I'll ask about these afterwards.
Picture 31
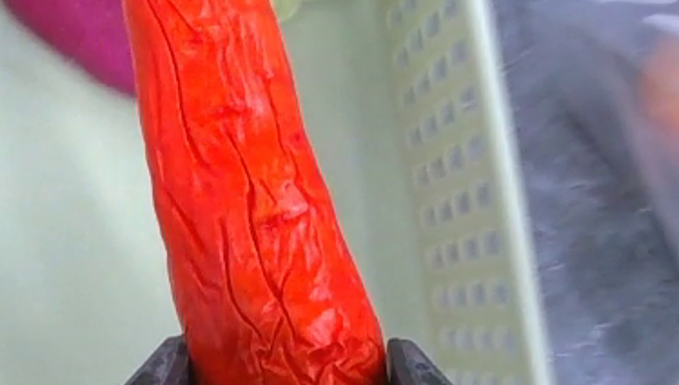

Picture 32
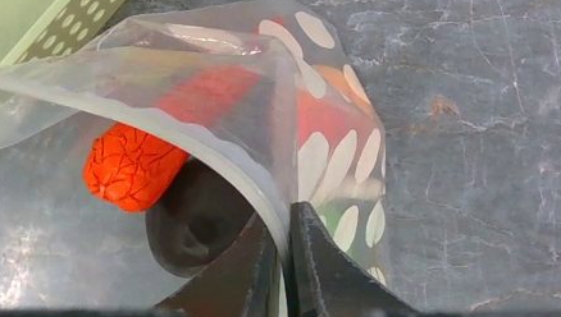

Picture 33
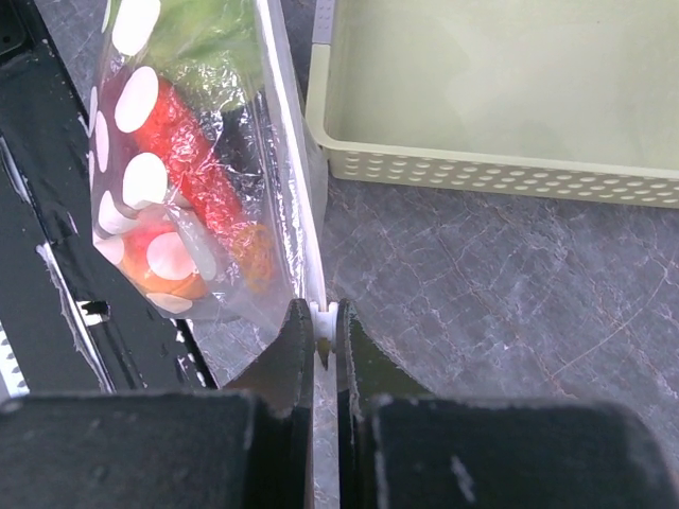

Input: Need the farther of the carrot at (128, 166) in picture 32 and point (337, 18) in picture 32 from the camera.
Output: point (337, 18) in picture 32
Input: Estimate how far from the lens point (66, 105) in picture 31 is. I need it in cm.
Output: 28.7
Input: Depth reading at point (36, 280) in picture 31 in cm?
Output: 27.5
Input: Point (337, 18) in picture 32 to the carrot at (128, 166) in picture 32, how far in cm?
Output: 17.9
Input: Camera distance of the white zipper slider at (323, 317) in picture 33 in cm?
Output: 12.6
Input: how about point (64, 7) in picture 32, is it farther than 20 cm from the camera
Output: yes
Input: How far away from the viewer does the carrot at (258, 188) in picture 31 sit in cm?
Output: 12.2
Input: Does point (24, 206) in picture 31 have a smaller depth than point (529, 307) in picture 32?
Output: yes
